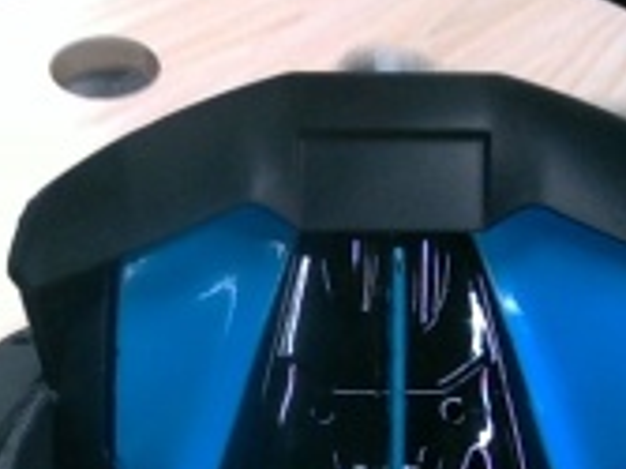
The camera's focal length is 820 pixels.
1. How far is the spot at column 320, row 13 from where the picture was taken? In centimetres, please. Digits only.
43.0
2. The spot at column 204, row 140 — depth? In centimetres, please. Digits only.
6.8
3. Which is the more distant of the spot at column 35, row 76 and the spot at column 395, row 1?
spot at column 395, row 1
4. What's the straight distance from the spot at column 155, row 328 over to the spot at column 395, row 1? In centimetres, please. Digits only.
40.2
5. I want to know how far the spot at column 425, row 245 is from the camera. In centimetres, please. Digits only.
6.8
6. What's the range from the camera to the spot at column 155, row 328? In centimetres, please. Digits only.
7.0
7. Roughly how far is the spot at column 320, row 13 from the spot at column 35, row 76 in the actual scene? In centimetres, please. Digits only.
14.8
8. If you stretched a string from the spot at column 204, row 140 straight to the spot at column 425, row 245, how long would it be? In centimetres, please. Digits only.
2.0
